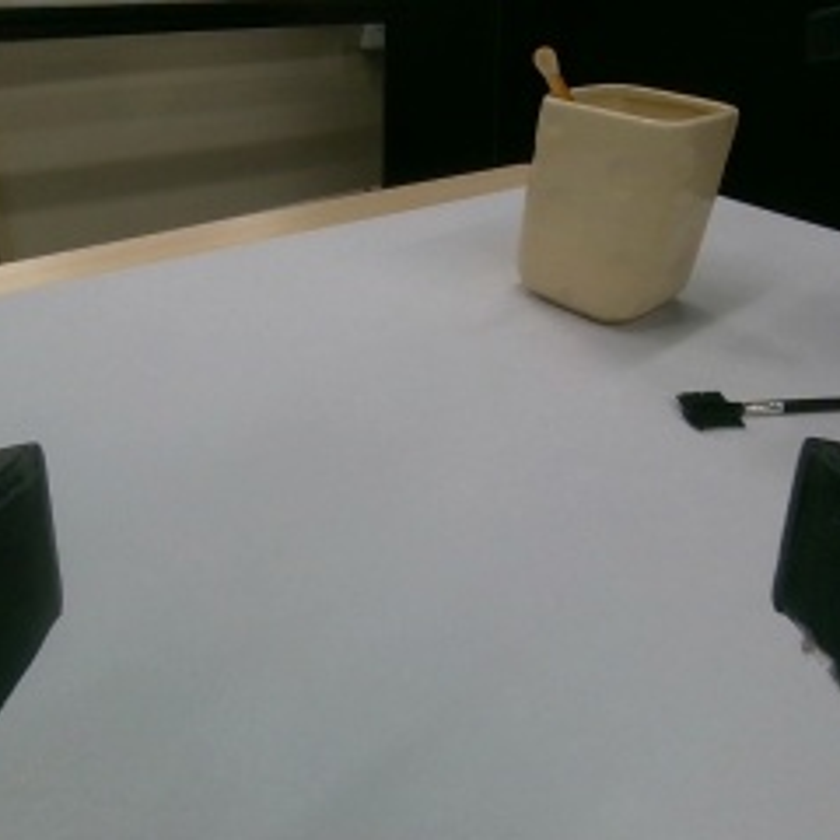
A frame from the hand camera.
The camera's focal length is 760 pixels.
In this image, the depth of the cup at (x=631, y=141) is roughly 369 mm.
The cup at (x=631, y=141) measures 93 mm across.
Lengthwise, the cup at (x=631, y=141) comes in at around 137 mm.
